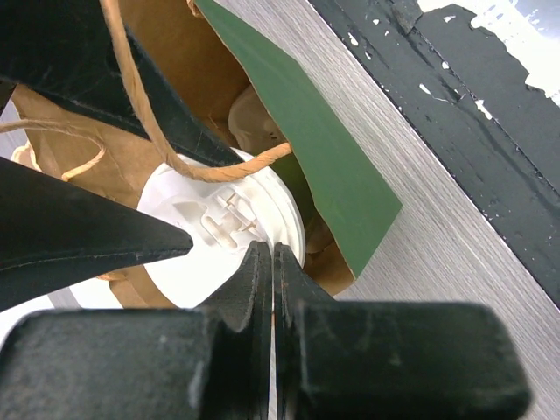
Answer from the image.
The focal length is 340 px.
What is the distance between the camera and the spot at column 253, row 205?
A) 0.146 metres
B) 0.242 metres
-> A
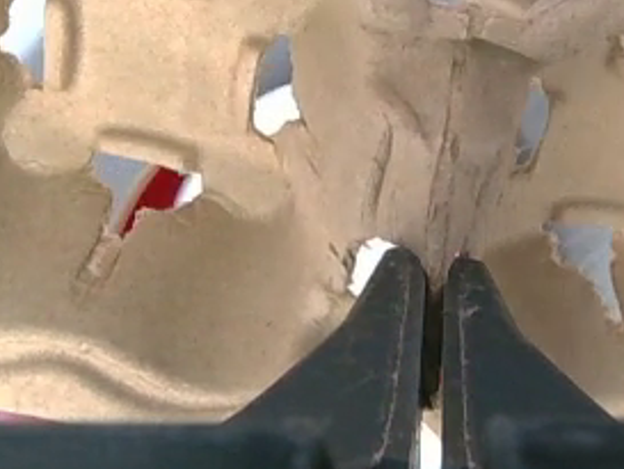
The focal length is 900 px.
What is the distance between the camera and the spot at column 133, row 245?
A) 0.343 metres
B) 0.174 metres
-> B
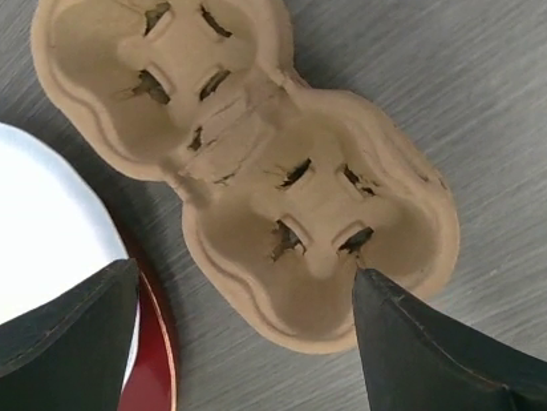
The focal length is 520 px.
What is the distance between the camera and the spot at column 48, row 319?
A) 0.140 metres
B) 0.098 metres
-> B
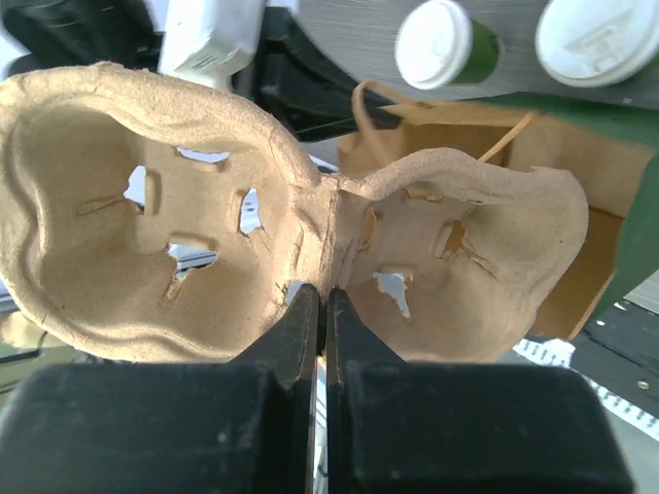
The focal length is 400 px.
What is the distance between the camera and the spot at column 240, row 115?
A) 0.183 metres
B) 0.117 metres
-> B
